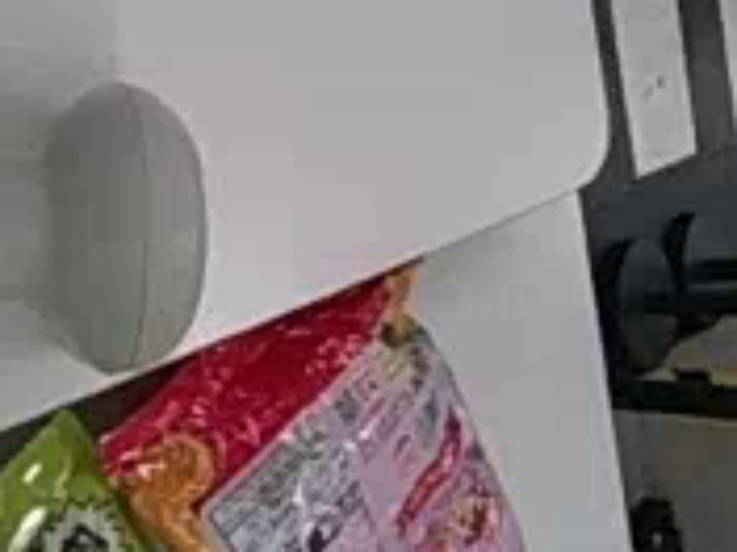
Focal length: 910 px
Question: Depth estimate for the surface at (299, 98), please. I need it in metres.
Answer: ~0.324 metres

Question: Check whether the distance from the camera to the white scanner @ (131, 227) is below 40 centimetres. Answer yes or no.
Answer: yes

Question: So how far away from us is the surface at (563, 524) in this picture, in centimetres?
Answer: ~55.3 centimetres

